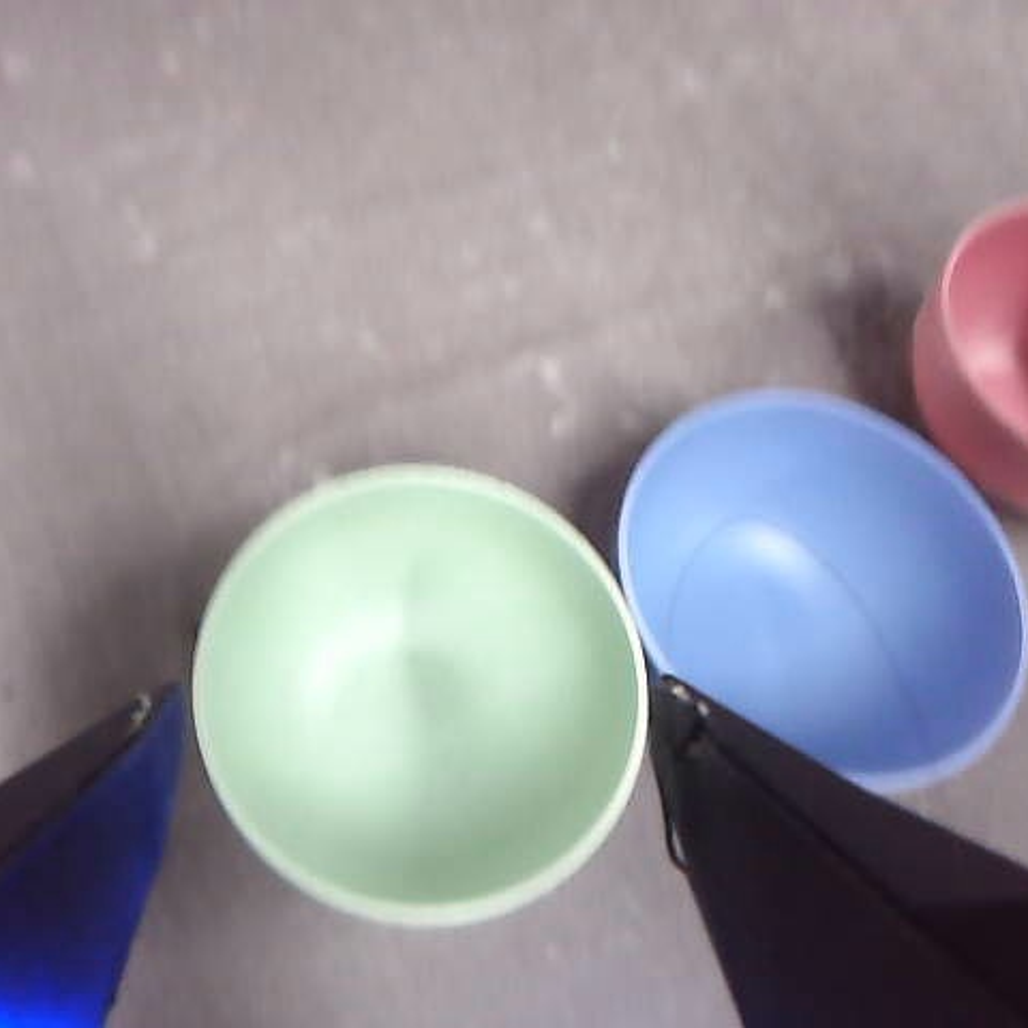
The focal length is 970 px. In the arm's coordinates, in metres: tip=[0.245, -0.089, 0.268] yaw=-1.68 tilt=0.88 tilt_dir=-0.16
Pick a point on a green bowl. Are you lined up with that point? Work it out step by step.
Green bowl: pixel (414, 686)
Spot straight below the gripper: (386, 960)
Offset right in the image ≈ 0.010 m
Offset up in the image ≈ 0.099 m
Image right, in the arm's axes = (cos(yaw), sin(yaw)) = (cos(-1.68), sin(-1.68)) = (-0.109, -0.994)
Image up, in the arm's axes = (-sin(yaw), cos(yaw)) = (0.994, -0.109)
Move = offset right × image right + offset up × image up = 0.010 × (-0.109, -0.994) + 0.099 × (0.994, -0.109) = (0.097, -0.021) m
New position = tip + move = (0.245, -0.089) + (0.097, -0.021) = (0.342, -0.110) m
Length of the move = √(0.097² + (-0.021)²) = 0.099 m
Lined up (within 0.02 m)? 0.099 ≥ 0.02, so no
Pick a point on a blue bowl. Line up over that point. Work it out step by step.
Blue bowl: pixel (821, 581)
Spot straight below the gripper: (386, 960)
Offset right in the image ≈ 0.183 m
Offset up in the image ≈ 0.145 m
Image right, in the arm's axes = (cos(yaw), sin(yaw)) = (cos(-1.68), sin(-1.68)) = (-0.109, -0.994)
Image up, in the arm's axes = (-sin(yaw), cos(yaw)) = (0.994, -0.109)
Move = offset right × image right + offset up × image up = 0.183 × (-0.109, -0.994) + 0.145 × (0.994, -0.109) = (0.124, -0.198) m
New position = tip + move = (0.245, -0.089) + (0.124, -0.198) = (0.369, -0.287) m
Length of the move = √(0.124² + (-0.198)²) = 0.234 m
Already lined up (within 0.02 m)? 0.234 ≥ 0.02, so no
